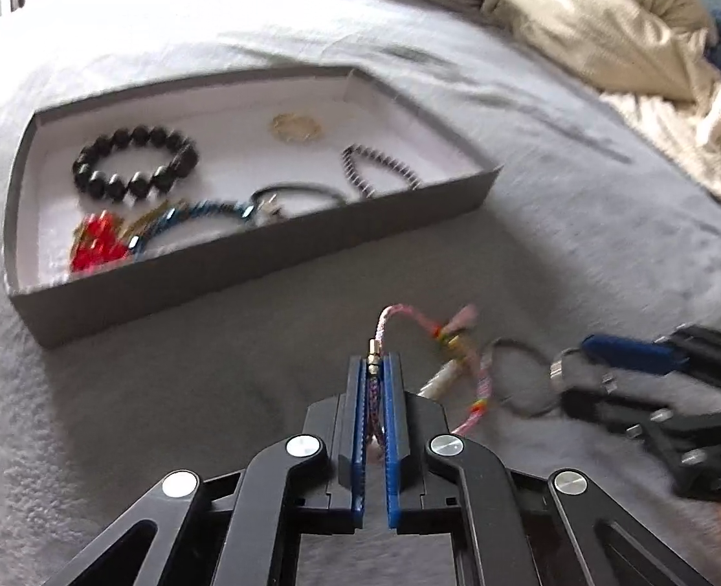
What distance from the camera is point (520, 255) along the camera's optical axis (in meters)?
0.247

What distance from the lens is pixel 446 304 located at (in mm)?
206

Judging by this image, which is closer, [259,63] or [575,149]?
[259,63]

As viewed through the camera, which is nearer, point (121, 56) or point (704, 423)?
point (704, 423)

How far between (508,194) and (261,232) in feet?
0.693

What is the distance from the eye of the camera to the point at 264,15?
539 mm

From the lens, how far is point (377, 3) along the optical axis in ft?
2.551

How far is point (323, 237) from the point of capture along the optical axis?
0.640 ft

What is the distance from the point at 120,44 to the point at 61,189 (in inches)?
13.46

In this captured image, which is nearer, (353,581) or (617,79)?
(353,581)

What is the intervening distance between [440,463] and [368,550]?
70mm

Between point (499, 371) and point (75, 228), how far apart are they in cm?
24.0

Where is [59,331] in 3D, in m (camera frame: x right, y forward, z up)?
(-0.128, 0.133, -0.018)

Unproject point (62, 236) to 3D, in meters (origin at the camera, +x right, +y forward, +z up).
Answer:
(-0.167, 0.175, 0.029)

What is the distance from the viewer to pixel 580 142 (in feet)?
1.476

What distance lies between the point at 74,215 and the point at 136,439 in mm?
143

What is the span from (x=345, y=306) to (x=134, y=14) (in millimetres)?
691

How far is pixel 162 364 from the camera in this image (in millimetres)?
148

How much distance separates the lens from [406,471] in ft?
0.253

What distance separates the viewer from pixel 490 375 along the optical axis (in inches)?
7.16

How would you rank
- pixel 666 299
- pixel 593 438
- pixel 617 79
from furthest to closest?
1. pixel 617 79
2. pixel 666 299
3. pixel 593 438

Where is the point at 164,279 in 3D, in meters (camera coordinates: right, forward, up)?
(-0.081, 0.152, 0.005)

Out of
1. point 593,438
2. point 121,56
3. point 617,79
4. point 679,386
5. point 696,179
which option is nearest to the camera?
point 593,438
